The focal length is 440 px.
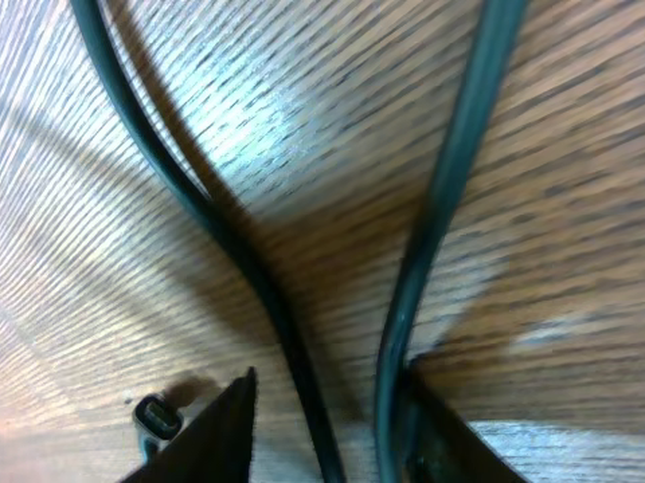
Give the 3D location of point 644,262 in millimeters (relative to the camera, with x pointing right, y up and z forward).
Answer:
(47, -3, 62)

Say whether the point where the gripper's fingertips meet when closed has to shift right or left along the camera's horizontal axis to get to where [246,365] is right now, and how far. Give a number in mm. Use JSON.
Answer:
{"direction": "left", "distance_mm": 24}

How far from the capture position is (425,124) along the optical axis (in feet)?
0.23

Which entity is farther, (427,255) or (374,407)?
(374,407)

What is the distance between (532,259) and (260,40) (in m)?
0.06

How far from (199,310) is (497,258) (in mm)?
84

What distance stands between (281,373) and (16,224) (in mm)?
118

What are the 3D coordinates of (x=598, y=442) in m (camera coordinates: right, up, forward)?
(0.050, -0.037, 0.077)

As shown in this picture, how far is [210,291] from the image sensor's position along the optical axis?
11.8 cm

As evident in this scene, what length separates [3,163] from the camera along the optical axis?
14.7 centimetres

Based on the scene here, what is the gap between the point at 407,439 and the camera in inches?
3.60

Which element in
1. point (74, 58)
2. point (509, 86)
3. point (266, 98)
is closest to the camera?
point (509, 86)

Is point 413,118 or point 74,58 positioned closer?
point 413,118

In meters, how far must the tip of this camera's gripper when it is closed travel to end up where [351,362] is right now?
0.01

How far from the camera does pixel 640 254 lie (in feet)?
0.20

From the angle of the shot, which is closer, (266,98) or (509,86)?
(509,86)

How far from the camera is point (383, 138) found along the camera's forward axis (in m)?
0.07

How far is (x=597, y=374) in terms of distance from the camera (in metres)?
0.07

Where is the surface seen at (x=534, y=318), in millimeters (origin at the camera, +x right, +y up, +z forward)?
(37, -13, 74)

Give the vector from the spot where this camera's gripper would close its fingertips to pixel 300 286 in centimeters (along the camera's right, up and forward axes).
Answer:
(-0.7, 2.4, 0.5)

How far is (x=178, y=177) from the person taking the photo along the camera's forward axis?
0.335ft

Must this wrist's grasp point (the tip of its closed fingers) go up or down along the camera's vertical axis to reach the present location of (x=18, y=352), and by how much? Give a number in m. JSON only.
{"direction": "down", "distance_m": 0.022}

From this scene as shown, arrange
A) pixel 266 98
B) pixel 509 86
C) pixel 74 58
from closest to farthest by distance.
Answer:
pixel 509 86 < pixel 266 98 < pixel 74 58

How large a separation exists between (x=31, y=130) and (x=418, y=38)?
0.393ft

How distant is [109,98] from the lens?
0.349 ft

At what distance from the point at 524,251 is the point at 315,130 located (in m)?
0.04
